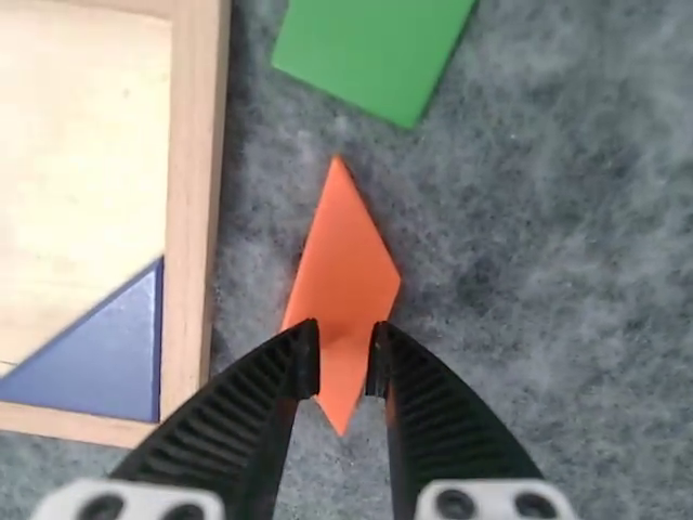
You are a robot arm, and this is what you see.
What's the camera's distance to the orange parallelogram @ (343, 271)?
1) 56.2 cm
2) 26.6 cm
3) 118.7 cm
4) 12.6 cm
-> 4
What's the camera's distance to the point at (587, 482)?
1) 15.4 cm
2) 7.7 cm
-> 1
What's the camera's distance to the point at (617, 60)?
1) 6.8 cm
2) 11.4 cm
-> 2
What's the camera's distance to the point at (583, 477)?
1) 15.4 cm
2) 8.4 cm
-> 1
